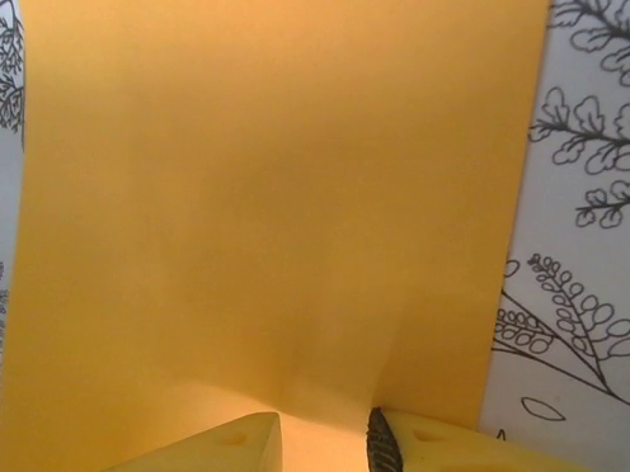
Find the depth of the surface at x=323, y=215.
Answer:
8 centimeters.
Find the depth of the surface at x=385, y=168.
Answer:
7 centimeters.
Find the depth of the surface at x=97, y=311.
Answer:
11 centimeters.
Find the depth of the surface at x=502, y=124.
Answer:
6 centimeters.
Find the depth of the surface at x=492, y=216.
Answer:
7 centimeters.
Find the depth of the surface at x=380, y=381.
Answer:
9 centimeters.
